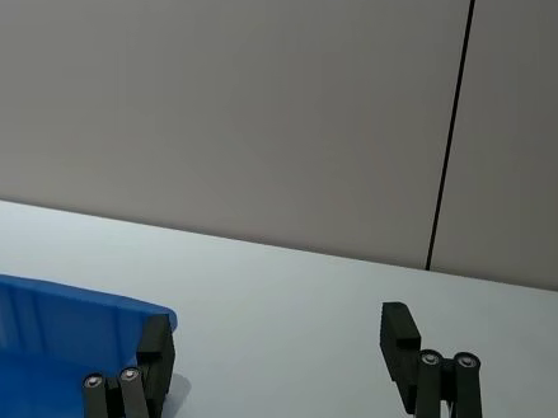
Depth estimate for point (245,37), please. [cm] Round it.

Approximately 53 cm.

Point (182,214) and point (511,50): which of them is farther from the lens?

Point (182,214).

hey which is further back, point (448,57) or point (15,29)

Point (15,29).

how far away is point (516,0) from the camera in this shot
[cm] Round it.

Approximately 45 cm.

How far into the scene is point (551,88), counting from the camera? [cm] Round it.

Approximately 47 cm.

If you stretched a string from point (245,37) straight to point (448,57), how long would it be? [cm] Round it.

Approximately 21 cm.

Work out how far point (182,214) is from point (511,50). [cm] Round it.

Approximately 41 cm.

